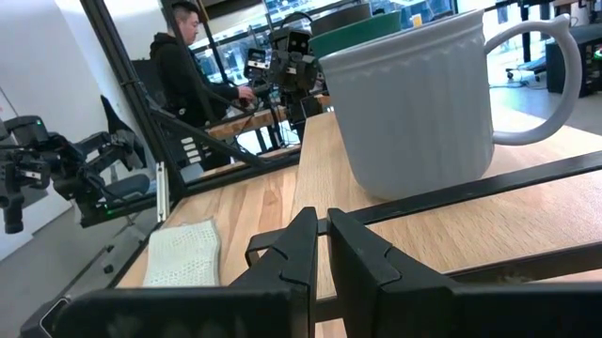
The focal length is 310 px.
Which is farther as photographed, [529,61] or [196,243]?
[529,61]

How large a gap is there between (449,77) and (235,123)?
173.6 centimetres

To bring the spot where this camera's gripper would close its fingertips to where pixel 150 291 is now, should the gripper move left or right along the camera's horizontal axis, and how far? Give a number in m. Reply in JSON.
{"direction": "left", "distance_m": 0.027}

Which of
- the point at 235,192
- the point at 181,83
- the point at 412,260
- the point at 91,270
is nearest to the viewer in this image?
the point at 412,260

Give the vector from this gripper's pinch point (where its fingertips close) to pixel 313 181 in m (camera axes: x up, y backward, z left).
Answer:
(0.007, -0.143, -0.001)

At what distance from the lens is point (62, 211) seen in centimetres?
396.3

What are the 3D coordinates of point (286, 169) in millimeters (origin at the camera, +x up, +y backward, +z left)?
(-5, -762, 34)

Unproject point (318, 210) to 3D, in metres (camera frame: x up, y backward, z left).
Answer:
(-0.029, -0.206, -0.012)

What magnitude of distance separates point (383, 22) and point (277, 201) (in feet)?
1.36

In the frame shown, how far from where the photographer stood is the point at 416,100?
145mm

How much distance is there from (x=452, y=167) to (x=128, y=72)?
2.405 ft

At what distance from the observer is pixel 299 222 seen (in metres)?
0.09

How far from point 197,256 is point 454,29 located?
0.45 m

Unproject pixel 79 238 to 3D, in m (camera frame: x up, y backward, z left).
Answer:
(-0.762, -3.230, 2.347)

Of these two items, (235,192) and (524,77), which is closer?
(235,192)

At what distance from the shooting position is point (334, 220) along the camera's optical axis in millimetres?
95

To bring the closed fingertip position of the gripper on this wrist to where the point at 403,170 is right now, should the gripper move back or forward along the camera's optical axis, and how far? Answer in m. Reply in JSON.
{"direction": "forward", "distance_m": 0.057}

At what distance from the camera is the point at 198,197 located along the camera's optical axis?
761 mm

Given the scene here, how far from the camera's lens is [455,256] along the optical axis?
129mm

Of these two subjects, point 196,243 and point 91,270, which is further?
point 91,270

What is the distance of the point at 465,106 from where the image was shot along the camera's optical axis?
0.15 metres

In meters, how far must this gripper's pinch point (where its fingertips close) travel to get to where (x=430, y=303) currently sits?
0.06

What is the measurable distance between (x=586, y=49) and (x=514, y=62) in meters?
1.53

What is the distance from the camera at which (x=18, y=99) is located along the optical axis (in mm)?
3474

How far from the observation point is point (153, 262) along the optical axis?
1.605ft

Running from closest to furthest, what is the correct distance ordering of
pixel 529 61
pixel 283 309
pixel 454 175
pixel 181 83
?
pixel 283 309
pixel 454 175
pixel 181 83
pixel 529 61

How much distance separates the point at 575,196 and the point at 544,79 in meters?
4.53
